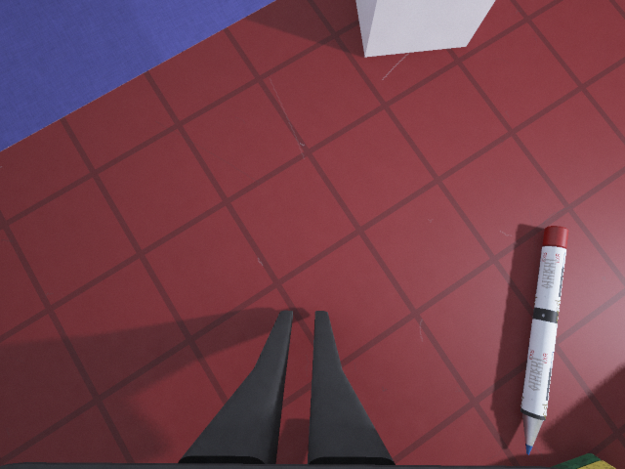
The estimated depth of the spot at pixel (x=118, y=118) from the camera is 19.4 cm.
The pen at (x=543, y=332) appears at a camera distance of 16.4 cm.
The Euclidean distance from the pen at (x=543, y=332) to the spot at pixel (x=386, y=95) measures 15.4 cm.
